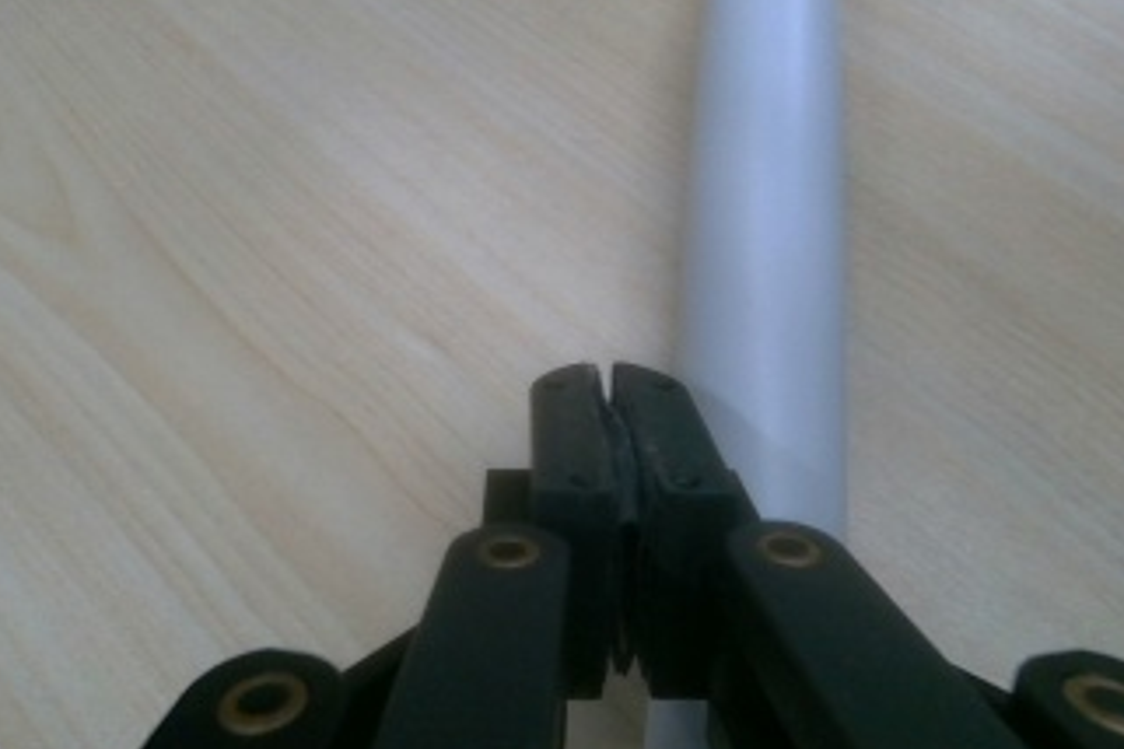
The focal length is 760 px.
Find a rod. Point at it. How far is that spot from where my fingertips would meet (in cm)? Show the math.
Where the fingertips would meet: at (590, 432), depth ≈ 11.2 cm
Rod: at (768, 218), depth ≈ 12.6 cm
Forward = object depth − fingertip depth = 12.6 − 11.2 = 1.4 cm
Right of the fingertips ≈ 3.1 cm
Down from the fingertips ≈ -3.5 cm
Total distance = √(forward² + right² + down²) = √(1.4² + 3.1² + (-3.5)²) = 4.9 cm
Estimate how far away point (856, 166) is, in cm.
14.3
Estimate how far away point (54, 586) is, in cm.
13.0
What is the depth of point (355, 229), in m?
0.15
